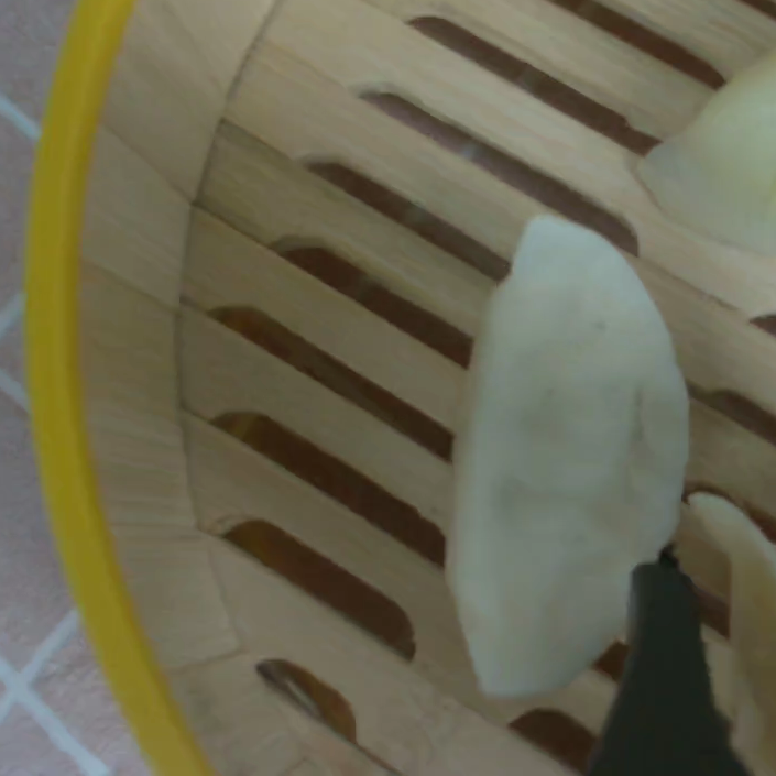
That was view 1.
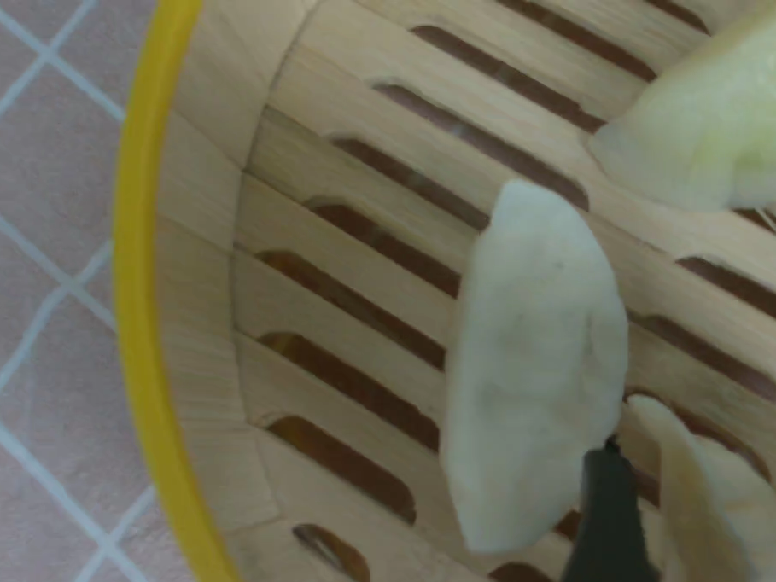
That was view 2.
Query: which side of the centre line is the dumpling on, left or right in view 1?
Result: right
